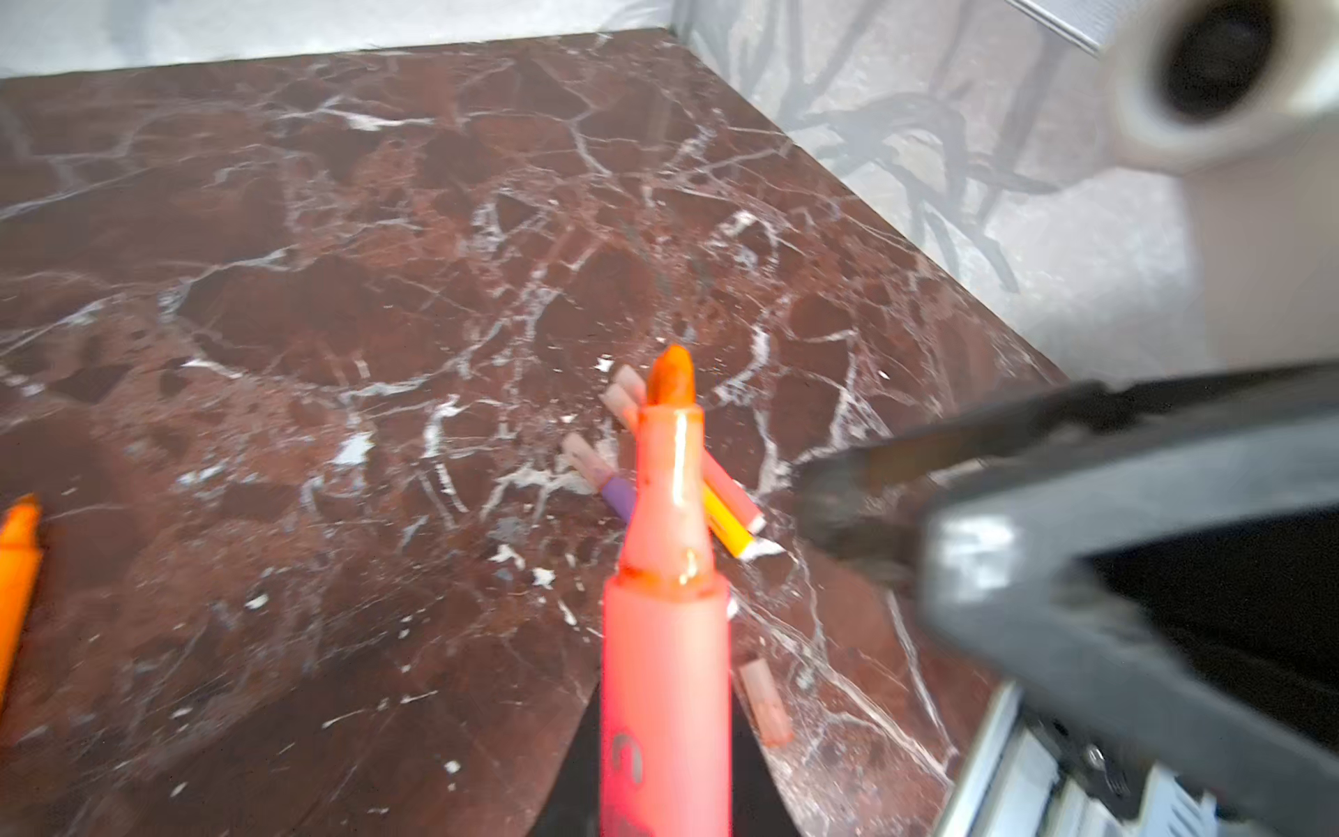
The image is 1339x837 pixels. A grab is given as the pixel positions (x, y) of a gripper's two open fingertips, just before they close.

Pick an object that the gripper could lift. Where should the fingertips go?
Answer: [[739, 717], [795, 685]]

